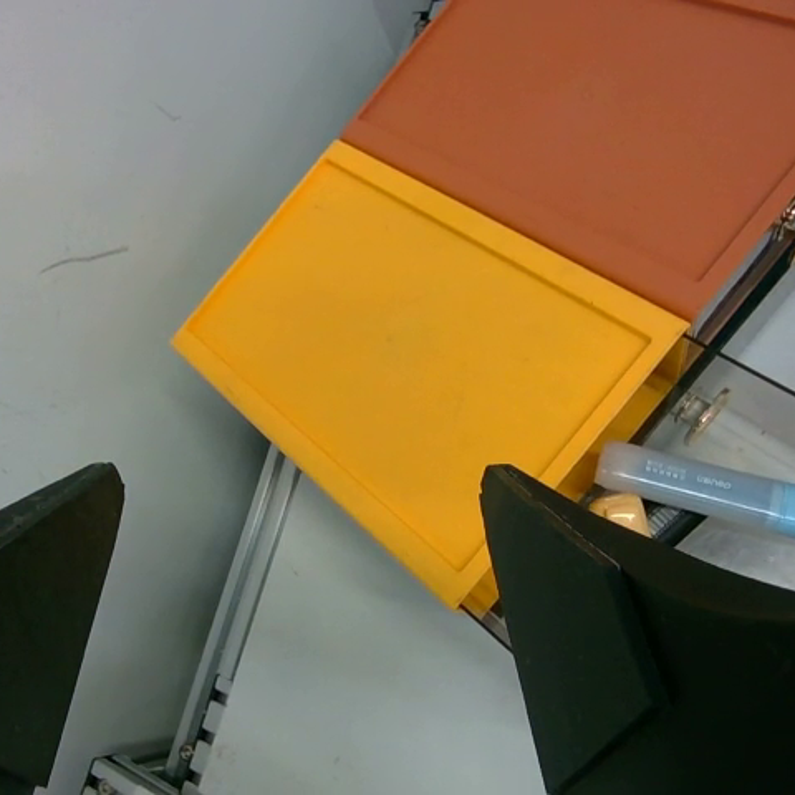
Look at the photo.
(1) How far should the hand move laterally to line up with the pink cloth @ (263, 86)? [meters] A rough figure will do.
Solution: no pink cloth in view
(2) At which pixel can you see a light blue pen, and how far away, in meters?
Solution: (726, 494), 0.29 metres
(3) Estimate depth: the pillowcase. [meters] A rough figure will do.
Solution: pillowcase not visible
